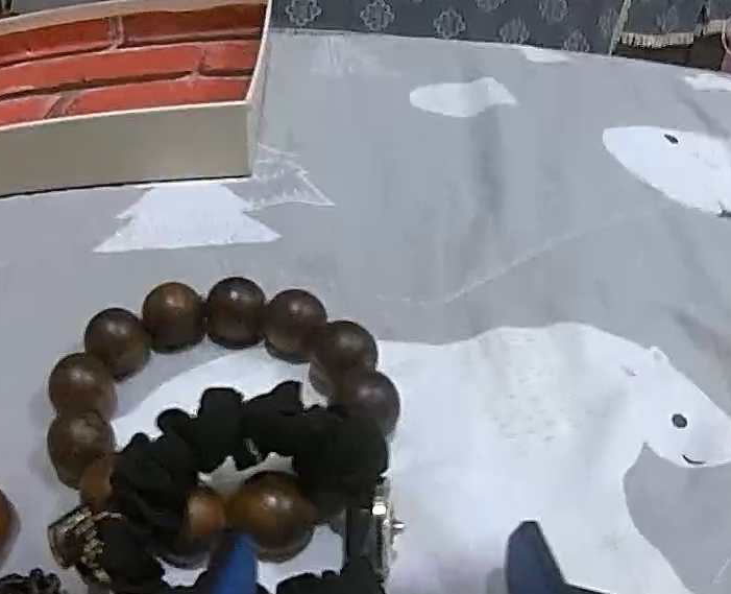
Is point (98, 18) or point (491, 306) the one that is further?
point (98, 18)

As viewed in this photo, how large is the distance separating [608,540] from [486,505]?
3.2 cm

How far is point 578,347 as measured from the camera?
19.3 cm

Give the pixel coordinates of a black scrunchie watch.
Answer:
(319, 518)

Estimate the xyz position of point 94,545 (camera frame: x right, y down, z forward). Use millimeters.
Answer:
(-59, 52, 121)

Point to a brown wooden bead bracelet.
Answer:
(236, 311)

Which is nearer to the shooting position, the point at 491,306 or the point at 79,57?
the point at 491,306

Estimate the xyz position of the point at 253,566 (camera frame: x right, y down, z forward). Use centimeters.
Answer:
(-2.1, 5.0, 11.3)

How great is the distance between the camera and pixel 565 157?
29.7cm

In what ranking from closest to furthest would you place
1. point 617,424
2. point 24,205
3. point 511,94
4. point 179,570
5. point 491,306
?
1. point 179,570
2. point 617,424
3. point 491,306
4. point 24,205
5. point 511,94

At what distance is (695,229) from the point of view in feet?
0.837

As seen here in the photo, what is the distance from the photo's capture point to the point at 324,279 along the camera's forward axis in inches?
8.64

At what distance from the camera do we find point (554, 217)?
0.253 meters

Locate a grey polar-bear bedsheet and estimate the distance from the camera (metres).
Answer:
[585, 227], 0.249 metres

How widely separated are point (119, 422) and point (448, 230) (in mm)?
139

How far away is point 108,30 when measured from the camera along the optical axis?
440 millimetres

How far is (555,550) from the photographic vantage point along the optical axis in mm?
139

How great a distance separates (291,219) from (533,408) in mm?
123

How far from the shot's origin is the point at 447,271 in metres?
0.223

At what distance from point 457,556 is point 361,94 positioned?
27.9cm
